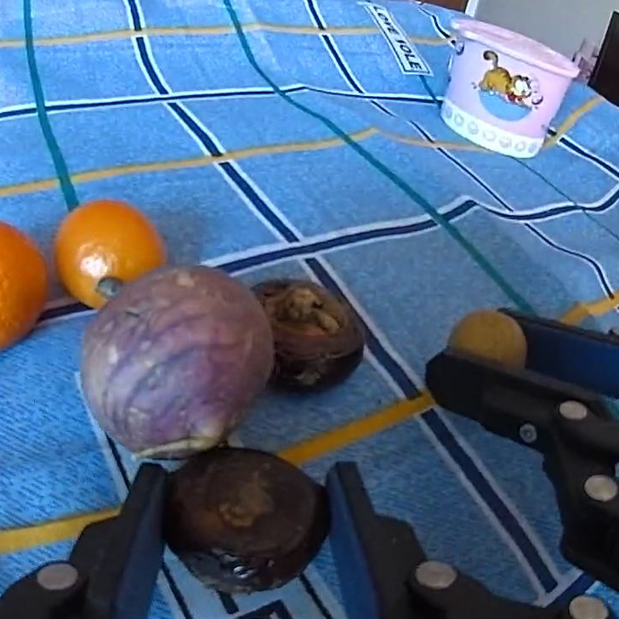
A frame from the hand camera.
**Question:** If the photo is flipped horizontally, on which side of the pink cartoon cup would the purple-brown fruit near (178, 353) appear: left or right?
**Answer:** Right.

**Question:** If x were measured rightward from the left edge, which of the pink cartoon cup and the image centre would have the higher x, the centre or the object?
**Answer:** The object.

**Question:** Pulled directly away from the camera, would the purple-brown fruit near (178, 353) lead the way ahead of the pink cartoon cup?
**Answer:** No.

